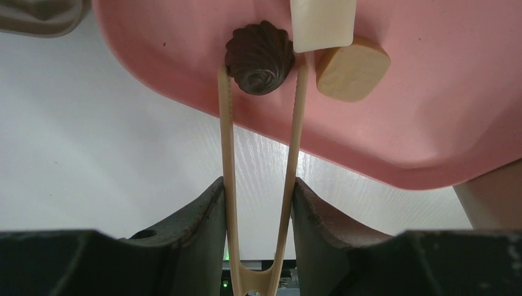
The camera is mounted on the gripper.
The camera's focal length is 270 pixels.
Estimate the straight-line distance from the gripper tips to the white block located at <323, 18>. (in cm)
9.0
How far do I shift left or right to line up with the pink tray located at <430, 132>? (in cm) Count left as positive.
-10.0
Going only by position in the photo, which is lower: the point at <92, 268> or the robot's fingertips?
the point at <92, 268>
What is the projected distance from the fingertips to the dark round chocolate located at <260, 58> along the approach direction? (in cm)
1.3
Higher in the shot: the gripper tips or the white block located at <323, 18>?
the white block located at <323, 18>
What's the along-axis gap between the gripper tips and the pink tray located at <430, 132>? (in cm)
2.4
